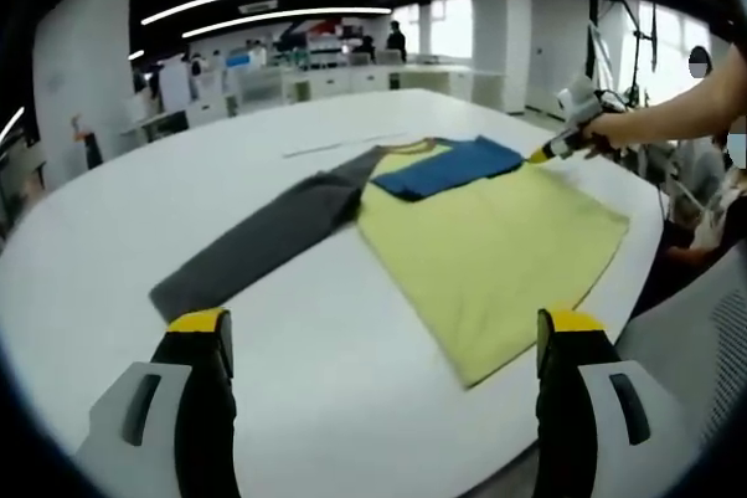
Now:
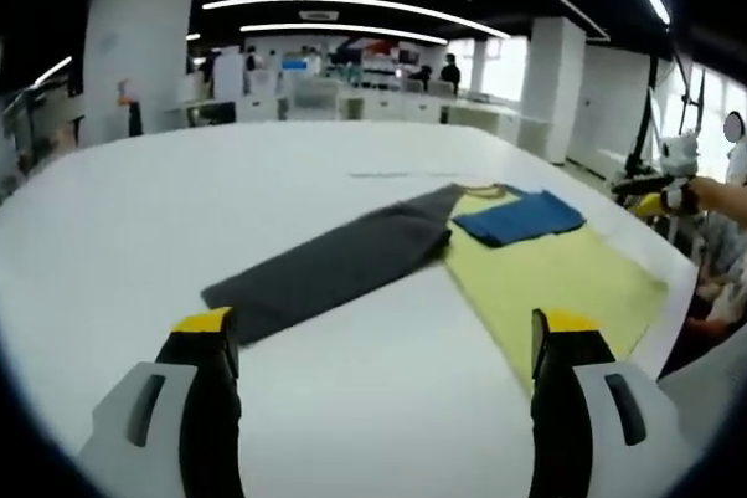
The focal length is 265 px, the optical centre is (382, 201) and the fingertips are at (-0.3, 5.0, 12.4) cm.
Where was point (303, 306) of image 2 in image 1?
[228, 287]
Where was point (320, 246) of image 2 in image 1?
[244, 228]
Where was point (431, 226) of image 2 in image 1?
[343, 191]
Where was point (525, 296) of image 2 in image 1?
[449, 247]
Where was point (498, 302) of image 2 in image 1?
[414, 257]
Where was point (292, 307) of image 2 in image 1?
[219, 288]
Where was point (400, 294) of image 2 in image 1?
[311, 260]
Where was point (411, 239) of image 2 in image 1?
[323, 205]
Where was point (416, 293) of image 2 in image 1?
[327, 259]
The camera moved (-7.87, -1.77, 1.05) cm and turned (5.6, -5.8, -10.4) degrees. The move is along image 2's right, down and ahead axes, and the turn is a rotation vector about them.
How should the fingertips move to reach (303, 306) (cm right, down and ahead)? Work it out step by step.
In image 1: (228, 287)
Lens distortion: too large to triangulate
Estimated depth ≈ 22.7 cm
Right of the camera ≈ -7.5 cm
Down from the camera ≈ 9.9 cm
Offset = (right, down, depth) − fingertips = (-7.5, 9.9, 22.7) − (-0.3, 5.0, 12.4) = (-7.2, 4.9, 10.3) cm
Would the fingertips close on that exact spot? no
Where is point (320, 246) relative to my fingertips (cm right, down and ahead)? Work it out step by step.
In image 1: (244, 228)
Lens distortion: too large to triangulate
Estimated depth ≈ 31.3 cm
Right of the camera ≈ -7.6 cm
Down from the camera ≈ 5.5 cm
Offset = (right, down, depth) − fingertips = (-7.6, 5.5, 31.3) − (-0.3, 5.0, 12.4) = (-7.3, 0.5, 18.9) cm
Would the fingertips close on that exact spot? no
